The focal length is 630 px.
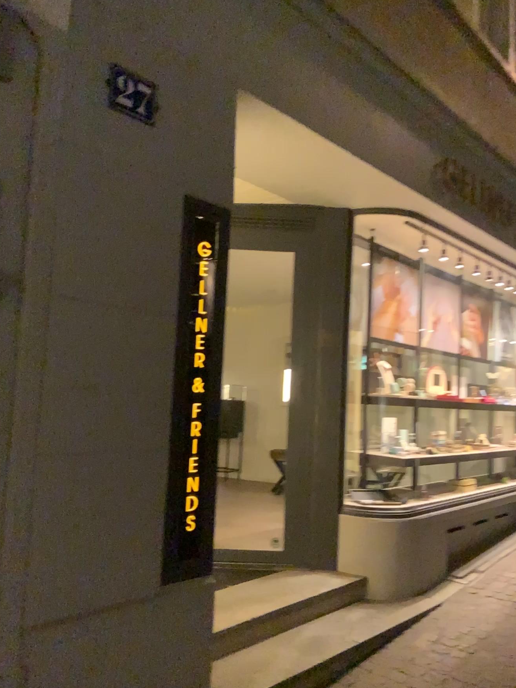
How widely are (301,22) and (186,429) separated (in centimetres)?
202

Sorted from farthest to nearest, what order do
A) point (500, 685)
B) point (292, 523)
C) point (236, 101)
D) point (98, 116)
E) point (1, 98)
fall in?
point (292, 523) > point (500, 685) > point (236, 101) > point (98, 116) > point (1, 98)

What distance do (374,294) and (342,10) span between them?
2.06m

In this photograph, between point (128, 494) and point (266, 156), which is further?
point (266, 156)

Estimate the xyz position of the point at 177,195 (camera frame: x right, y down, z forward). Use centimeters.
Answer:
(-30, -56, 236)

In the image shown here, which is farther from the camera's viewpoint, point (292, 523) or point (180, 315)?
point (292, 523)

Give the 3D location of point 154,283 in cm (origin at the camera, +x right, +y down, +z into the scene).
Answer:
(-38, -22, 226)

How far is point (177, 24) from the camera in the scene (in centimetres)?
237

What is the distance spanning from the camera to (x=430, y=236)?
4.55 m

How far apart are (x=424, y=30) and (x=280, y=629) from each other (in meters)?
3.73

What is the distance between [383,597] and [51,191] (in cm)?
313

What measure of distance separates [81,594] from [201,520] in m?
0.60

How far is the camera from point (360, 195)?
3856 mm

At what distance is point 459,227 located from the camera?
14.8 feet

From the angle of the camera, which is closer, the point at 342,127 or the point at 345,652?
the point at 345,652

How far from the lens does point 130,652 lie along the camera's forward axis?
2115mm

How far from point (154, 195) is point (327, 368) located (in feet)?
7.07

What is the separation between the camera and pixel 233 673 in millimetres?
2710

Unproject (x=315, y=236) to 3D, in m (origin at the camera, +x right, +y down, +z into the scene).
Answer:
(0.39, -0.72, 4.17)

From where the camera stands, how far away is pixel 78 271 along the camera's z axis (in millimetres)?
2028

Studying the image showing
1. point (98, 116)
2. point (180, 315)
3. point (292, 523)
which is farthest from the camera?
point (292, 523)

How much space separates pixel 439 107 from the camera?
419 cm

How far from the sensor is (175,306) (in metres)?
2.33
